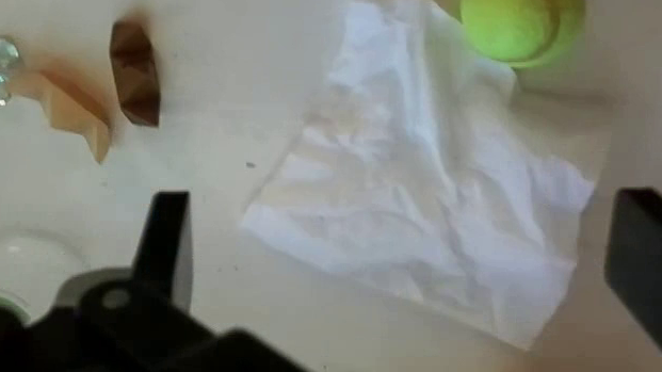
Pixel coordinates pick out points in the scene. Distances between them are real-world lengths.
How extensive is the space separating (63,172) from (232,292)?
13.1 centimetres

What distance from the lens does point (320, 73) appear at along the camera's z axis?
1.507 ft

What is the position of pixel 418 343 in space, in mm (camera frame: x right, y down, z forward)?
(54, 99, 514)

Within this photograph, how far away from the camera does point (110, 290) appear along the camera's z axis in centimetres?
11.5

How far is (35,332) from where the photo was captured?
0.374 feet

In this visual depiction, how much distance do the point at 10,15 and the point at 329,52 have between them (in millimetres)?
192

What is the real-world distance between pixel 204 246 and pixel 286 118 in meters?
0.097

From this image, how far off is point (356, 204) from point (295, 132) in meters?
0.056

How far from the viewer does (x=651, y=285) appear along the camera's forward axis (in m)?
0.152

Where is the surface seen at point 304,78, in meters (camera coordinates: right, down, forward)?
(-0.016, -0.064, 0.460)

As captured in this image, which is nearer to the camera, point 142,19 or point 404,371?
point 142,19

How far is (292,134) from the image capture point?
0.470 meters

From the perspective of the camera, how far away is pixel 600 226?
0.492 meters

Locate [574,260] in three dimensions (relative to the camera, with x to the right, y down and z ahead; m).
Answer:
(0.137, 0.041, 0.467)

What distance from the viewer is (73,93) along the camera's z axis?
451 mm

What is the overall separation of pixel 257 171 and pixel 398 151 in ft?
0.282

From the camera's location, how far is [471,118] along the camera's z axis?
17.82 inches

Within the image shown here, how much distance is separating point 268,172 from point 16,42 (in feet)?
0.561

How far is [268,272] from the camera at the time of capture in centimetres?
49.7
